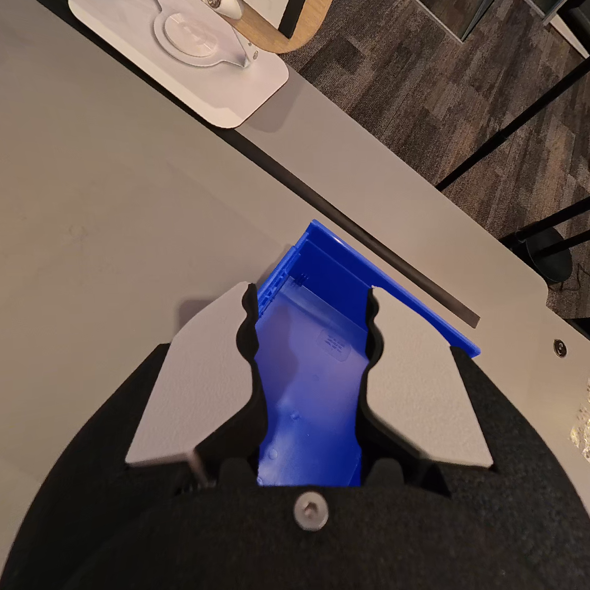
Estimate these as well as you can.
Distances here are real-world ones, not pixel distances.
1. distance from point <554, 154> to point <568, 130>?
About 39.4 cm
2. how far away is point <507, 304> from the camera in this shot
About 44.7 cm
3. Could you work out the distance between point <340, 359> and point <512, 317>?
About 31.8 cm
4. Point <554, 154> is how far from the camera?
About 197.2 cm
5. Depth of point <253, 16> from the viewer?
About 26.0 cm
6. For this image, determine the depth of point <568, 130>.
About 212.8 cm
